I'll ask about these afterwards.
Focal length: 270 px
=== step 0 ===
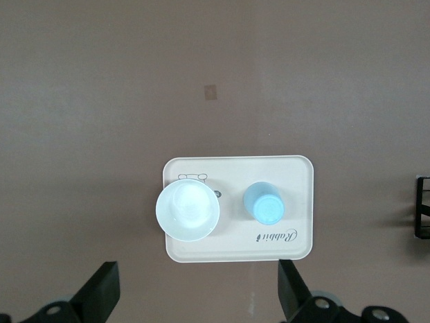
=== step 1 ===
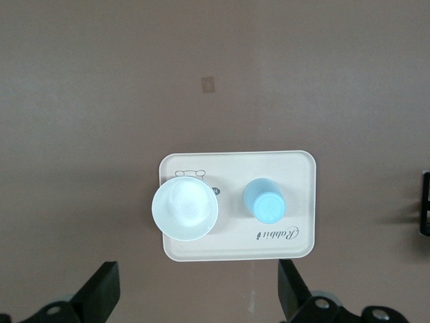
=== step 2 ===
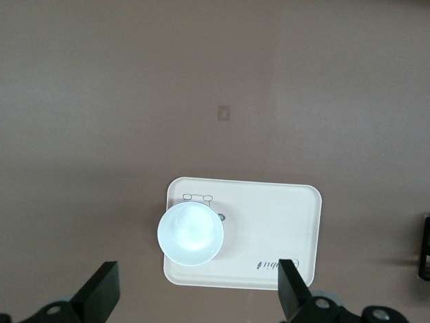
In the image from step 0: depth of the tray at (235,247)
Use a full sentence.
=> Judging by eye, the tray at (235,247) is 22.2 in from the camera.
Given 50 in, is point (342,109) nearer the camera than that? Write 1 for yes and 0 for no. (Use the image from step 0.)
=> 1
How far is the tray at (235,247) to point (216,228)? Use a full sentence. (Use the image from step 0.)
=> The actual distance between the tray at (235,247) and point (216,228) is close to 2.2 in.
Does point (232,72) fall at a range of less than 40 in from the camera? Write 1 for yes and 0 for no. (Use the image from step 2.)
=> 1
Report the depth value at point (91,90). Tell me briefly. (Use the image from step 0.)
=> Along the camera's viewing axis, point (91,90) is 21.1 in out.
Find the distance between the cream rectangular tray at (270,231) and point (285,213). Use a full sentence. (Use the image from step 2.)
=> The segment joining the cream rectangular tray at (270,231) and point (285,213) has a length of 1.8 in.
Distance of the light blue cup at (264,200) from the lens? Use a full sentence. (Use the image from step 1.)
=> In camera coordinates, the light blue cup at (264,200) has a depth of 17.8 in.
